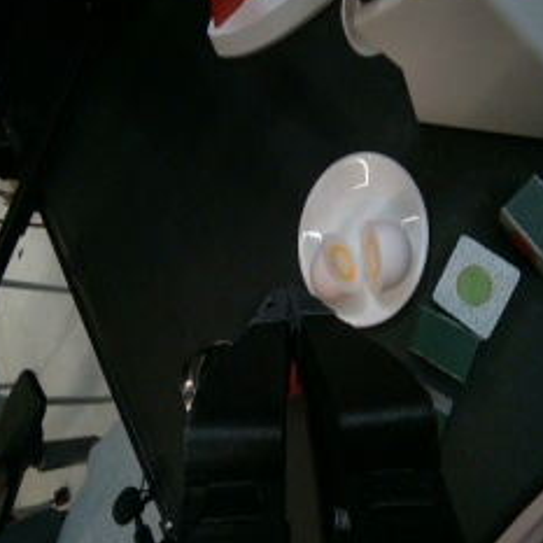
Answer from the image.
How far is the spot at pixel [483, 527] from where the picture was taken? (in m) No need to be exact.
~0.23 meters
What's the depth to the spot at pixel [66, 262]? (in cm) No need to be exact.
~52 centimeters
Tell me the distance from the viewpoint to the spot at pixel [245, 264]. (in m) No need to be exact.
~0.35 meters
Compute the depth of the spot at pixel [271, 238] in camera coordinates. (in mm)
~336 millimeters
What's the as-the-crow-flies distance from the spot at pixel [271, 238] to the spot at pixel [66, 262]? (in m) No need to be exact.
~0.35 meters
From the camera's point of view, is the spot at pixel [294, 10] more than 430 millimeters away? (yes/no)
no
